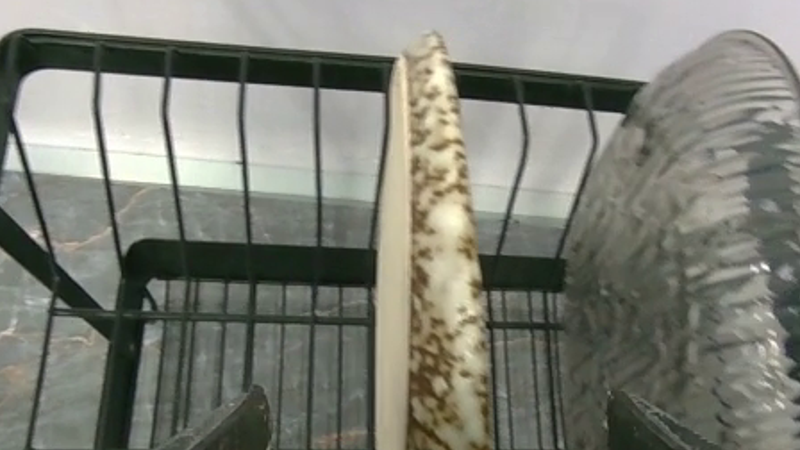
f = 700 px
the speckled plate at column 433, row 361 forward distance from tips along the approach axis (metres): 0.009
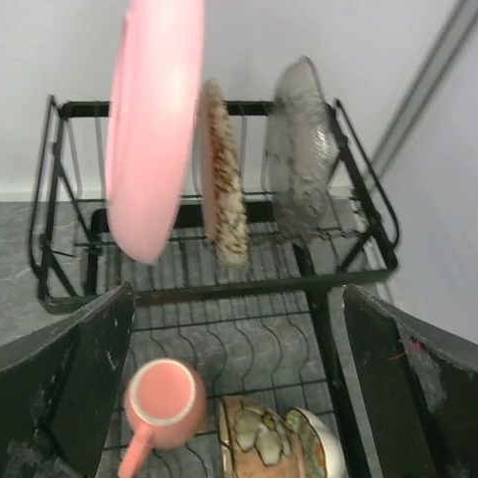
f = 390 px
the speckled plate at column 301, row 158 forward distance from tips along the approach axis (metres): 0.137
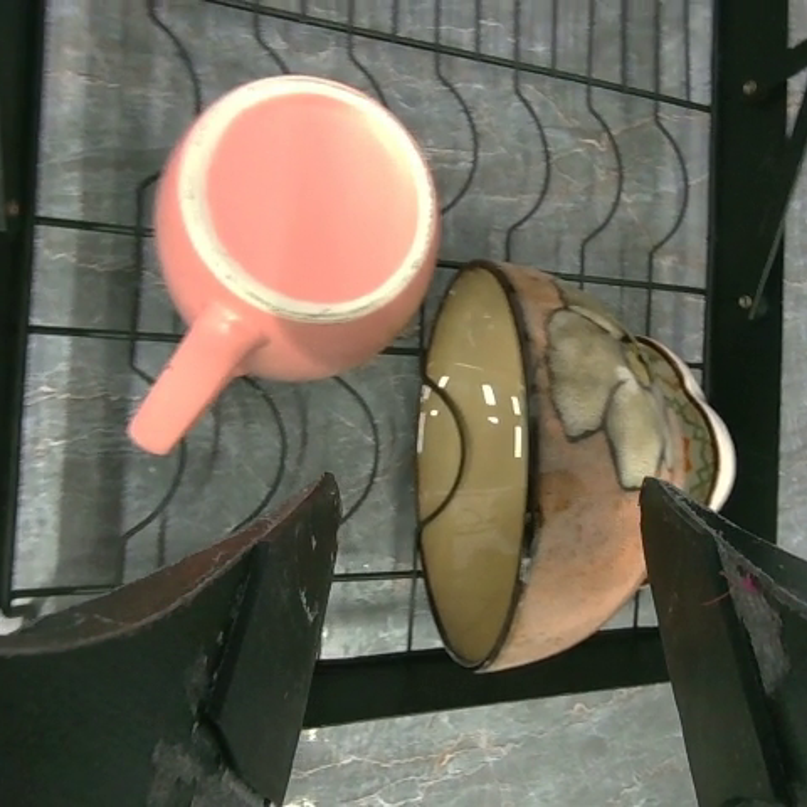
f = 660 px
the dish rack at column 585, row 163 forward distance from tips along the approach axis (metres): 0.215
